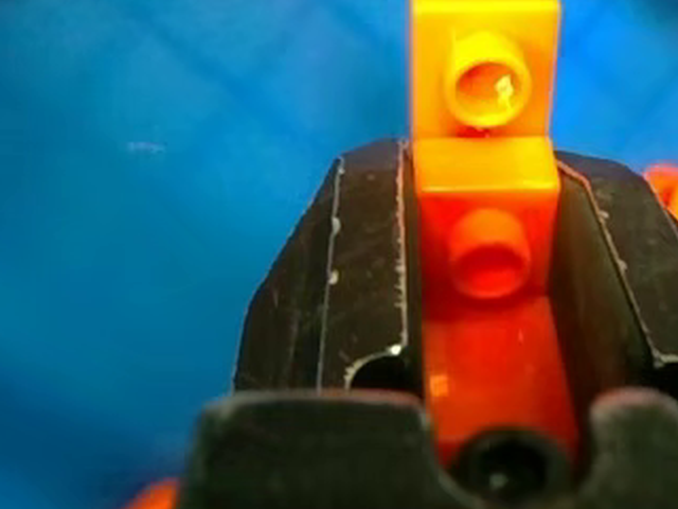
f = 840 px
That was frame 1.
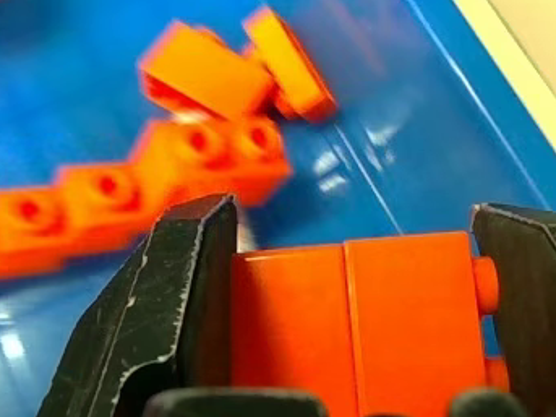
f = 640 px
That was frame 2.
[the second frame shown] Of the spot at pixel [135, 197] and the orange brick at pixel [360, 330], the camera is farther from the spot at pixel [135, 197].
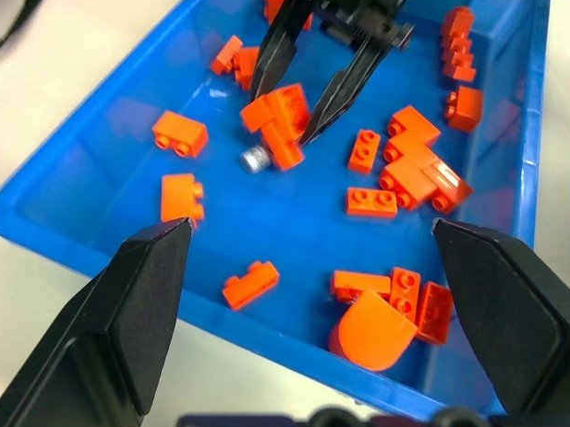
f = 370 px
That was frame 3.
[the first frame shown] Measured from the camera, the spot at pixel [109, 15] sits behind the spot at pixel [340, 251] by 76 mm.
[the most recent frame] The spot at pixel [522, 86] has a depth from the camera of 214 mm.
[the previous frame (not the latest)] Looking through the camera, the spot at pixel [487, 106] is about 121 mm away.
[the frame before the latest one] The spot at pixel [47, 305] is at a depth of 160 mm.
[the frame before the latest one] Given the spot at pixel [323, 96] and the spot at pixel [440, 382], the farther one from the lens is the spot at pixel [323, 96].
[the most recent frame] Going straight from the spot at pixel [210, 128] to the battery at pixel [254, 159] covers 47 mm.
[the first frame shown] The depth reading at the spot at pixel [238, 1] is 160 mm.
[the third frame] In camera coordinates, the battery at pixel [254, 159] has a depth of 225 mm.
